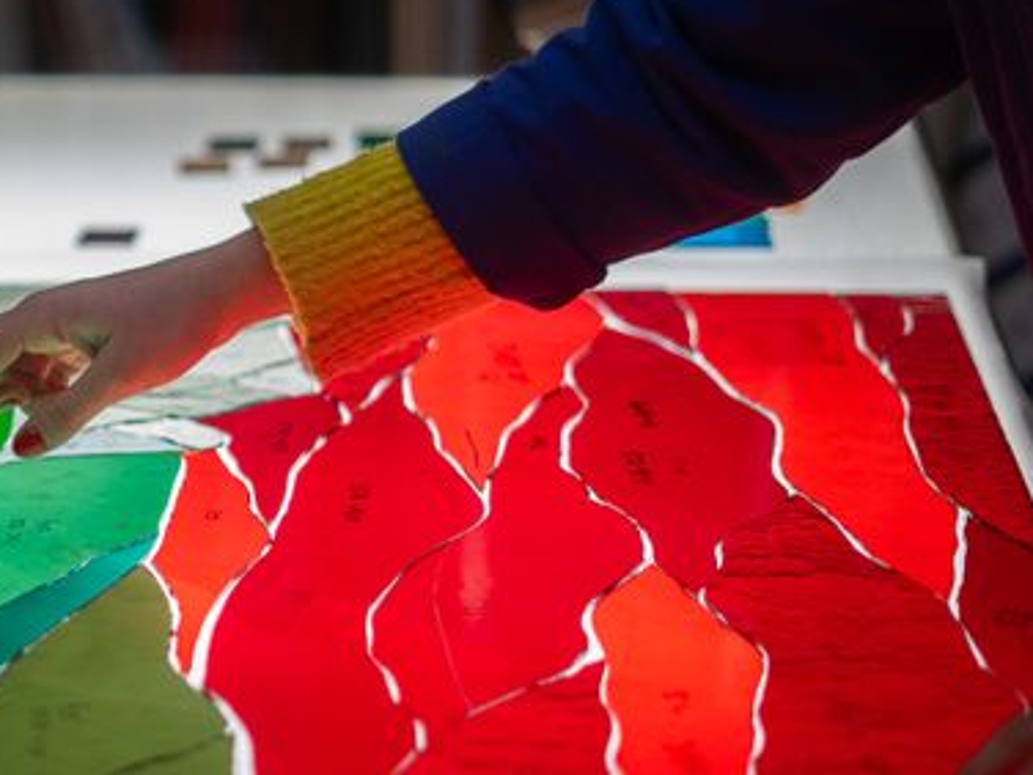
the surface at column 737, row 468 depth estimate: 1.94 m
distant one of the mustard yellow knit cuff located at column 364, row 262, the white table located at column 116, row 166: the white table
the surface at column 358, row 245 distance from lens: 1.85 m
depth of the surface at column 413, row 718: 1.65 m
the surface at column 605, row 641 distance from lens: 1.73 m
